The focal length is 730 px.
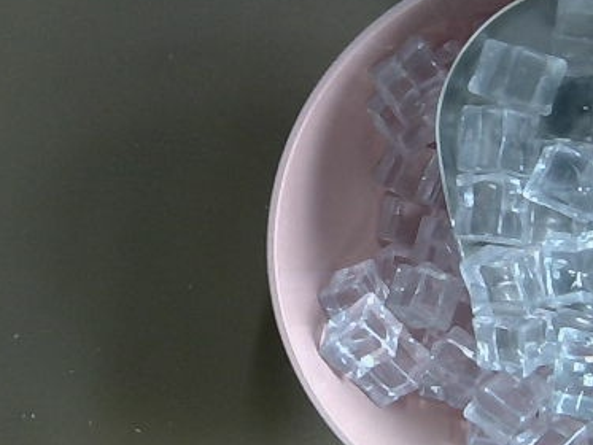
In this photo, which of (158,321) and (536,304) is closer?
(536,304)

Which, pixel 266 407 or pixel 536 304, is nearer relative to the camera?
pixel 536 304

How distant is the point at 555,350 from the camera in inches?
10.24

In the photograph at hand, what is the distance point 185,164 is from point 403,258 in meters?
0.116

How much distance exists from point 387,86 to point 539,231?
0.081 meters

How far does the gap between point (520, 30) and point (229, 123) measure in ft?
0.509

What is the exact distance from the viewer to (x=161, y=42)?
0.357 metres

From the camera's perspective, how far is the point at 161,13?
1.170 feet

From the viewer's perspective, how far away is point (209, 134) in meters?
0.356

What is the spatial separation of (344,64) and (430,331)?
0.113 m

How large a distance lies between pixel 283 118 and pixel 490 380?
156mm

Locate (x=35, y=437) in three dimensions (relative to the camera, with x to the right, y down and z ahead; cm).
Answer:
(-12.8, 10.6, 36.7)

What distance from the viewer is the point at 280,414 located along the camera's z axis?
0.357 meters

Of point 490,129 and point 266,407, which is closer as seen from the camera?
point 490,129

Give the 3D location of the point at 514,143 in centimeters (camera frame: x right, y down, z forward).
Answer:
(7.7, -2.8, 25.7)

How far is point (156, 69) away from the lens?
0.358 metres

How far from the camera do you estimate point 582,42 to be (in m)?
0.247

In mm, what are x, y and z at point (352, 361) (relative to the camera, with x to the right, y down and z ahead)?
(22, 54, 284)

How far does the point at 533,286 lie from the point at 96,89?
224 mm

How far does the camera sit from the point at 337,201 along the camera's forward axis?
30.8 centimetres

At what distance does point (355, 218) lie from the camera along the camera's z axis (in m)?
0.325
